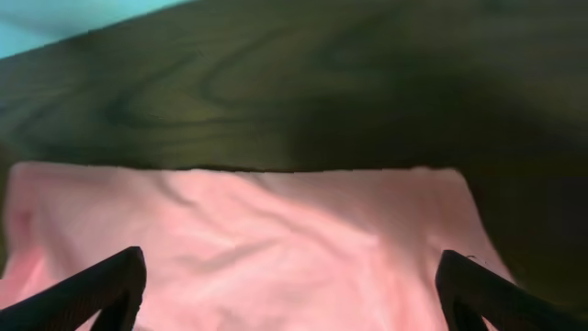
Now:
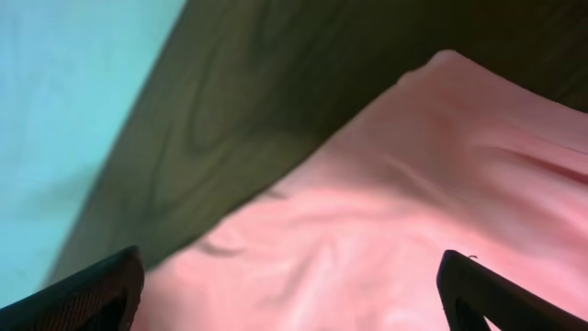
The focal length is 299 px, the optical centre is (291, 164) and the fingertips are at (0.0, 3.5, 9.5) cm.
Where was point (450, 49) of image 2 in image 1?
[462, 174]
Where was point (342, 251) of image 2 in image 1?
[288, 258]
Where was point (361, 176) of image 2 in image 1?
[349, 215]
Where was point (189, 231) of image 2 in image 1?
[143, 155]
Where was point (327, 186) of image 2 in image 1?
[314, 205]
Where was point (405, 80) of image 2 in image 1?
[420, 172]
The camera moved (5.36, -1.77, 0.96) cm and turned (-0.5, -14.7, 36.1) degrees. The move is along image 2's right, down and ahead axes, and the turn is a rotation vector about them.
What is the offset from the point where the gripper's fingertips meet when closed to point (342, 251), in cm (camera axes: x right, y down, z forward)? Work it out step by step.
In image 1: (288, 258)
Lens distortion: small
With the camera's turn undone = (288, 258) rotated by (0.5, 14.7, -36.1) degrees = (420, 219)
Disparity in x = 420 - 342 = 78 px
Pixels from centre = 420 - 291 = 129 px
Depth = (focal length * move right - pixels from centre * move ahead) / disparity = (299 * 5.36 - 129 * 0.96) / 78 = (1602.64 - 123.84) / 78 = 1478.8 / 78 = 19.0 cm
Right of the camera = (x - centre x) * depth / focal length = (342 - 291) * 19.0 / 299 = 3.2 cm
Down from the camera = (y - centre y) * depth / focal length = (251 - 164) * 19.0 / 299 = 5.5 cm
From the fingertips = (right, down, depth) - fingertips = (3.2, 5.5, 19.0) - (0.0, 3.5, 9.5) = (3.2, 2.0, 9.5) cm
Between the fingers? no
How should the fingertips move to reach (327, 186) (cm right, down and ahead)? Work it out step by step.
In image 1: (314, 205)
Lens distortion: small
With the camera's turn undone = (314, 205) rotated by (0.5, 14.7, -36.1) degrees = (410, 158)
Disparity in x = 410 - 327 = 83 px
Pixels from centre = 410 - 291 = 119 px
Depth = (focal length * move right - pixels from centre * move ahead) / disparity = (299 * 5.36 - 119 * 0.96) / 83 = (1602.64 - 114.24) / 83 = 1488.4 / 83 = 17.9 cm
Right of the camera = (x - centre x) * depth / focal length = (327 - 291) * 17.9 / 299 = 2.2 cm
Down from the camera = (y - centre y) * depth / focal length = (186 - 164) * 17.9 / 299 = 1.3 cm
From the fingertips = (right, down, depth) - fingertips = (2.2, 1.3, 17.9) - (0.0, 3.5, 9.5) = (2.2, -2.2, 8.4) cm
Between the fingers? no
